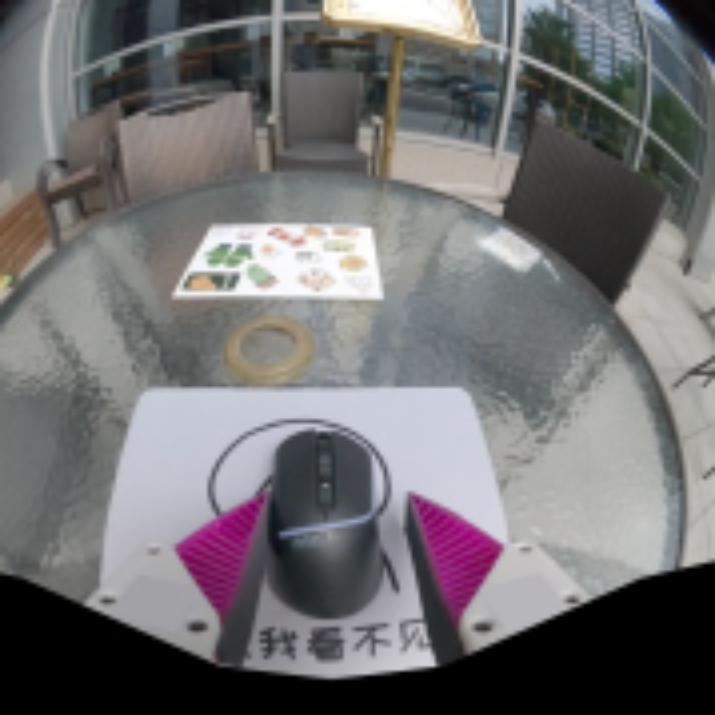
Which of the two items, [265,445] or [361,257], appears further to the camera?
[361,257]

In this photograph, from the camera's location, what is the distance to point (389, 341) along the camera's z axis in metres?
0.31

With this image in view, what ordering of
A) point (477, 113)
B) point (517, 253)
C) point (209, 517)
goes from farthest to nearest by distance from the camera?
point (477, 113) > point (517, 253) > point (209, 517)

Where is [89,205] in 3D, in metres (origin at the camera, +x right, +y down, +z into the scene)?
(-2.381, -1.402, 2.218)

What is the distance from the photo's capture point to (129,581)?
68 millimetres

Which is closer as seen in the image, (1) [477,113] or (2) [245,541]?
(2) [245,541]

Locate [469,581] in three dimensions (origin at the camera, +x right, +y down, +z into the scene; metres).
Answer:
(0.035, 0.067, 0.086)

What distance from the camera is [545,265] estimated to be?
1.428 ft

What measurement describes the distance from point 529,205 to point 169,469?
45.70 inches

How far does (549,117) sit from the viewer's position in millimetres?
2320

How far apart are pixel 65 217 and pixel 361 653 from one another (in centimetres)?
347.6

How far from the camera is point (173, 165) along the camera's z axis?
3.110 ft

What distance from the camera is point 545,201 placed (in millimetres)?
907

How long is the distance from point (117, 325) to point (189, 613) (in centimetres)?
32.4

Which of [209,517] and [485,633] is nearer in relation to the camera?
[485,633]

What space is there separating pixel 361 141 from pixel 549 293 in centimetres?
248.5

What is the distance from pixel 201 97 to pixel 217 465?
4.385 feet

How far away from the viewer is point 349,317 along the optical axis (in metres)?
0.32

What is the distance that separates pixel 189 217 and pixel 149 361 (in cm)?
29.0

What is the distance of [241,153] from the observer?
104.3 cm

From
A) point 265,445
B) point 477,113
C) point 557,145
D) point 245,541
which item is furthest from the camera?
point 477,113

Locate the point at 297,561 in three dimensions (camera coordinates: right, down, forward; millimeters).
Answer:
(-27, 99, 147)

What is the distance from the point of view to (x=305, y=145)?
6.311ft
